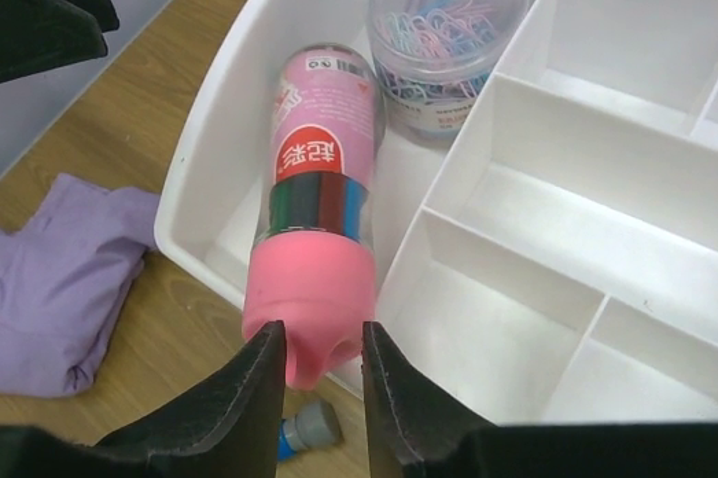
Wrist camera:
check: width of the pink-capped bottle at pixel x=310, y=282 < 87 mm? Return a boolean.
true
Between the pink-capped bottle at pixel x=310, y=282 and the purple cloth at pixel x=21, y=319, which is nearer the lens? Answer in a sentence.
Out of the purple cloth at pixel x=21, y=319 and the pink-capped bottle at pixel x=310, y=282, closest to the camera is the pink-capped bottle.
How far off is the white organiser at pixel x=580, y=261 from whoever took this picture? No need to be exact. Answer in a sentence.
The white organiser at pixel x=580, y=261 lies at roughly 208 mm from the camera.
